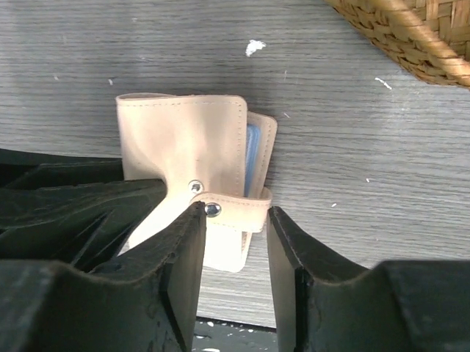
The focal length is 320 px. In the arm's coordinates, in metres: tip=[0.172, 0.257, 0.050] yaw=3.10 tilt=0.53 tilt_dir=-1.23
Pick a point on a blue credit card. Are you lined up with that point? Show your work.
Blue credit card: at (254, 132)
Spot straight below the gripper: (244, 193)
Error right in the picture ≈ 0.002 m
Error up in the picture ≈ 0.029 m
Picture right, in the arm's axes = (cos(yaw), sin(yaw)) = (cos(3.10), sin(3.10)) = (-0.999, 0.042)
Picture up, in the arm's axes = (-sin(yaw), cos(yaw)) = (-0.042, -0.999)
Move = error right × picture right + error up × picture up = 0.002 × (-0.999, 0.042) + 0.029 × (-0.042, -0.999) = (-0.003, -0.029) m
New position = tip + move = (0.172, 0.257) + (-0.003, -0.029) = (0.169, 0.228) m
Distance to move = √((-0.003)² + (-0.029)²) = 0.029 m
Lined up (within 0.02 m)? 0.029 ≥ 0.02, so no
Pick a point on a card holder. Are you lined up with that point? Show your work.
Card holder: at (195, 141)
Spot straight below the gripper: (244, 193)
Error right in the picture ≈ -0.025 m
Error up in the picture ≈ 0.027 m
Picture right, in the arm's axes = (cos(yaw), sin(yaw)) = (cos(3.10), sin(3.10)) = (-0.999, 0.042)
Picture up, in the arm's axes = (-sin(yaw), cos(yaw)) = (-0.042, -0.999)
Move = error right × picture right + error up × picture up = -0.025 × (-0.999, 0.042) + 0.027 × (-0.042, -0.999) = (0.024, -0.028) m
New position = tip + move = (0.172, 0.257) + (0.024, -0.028) = (0.196, 0.229) m
Distance to move = √(0.024² + (-0.028)²) = 0.037 m
Lined up (within 0.02 m)? 0.037 ≥ 0.02, so no
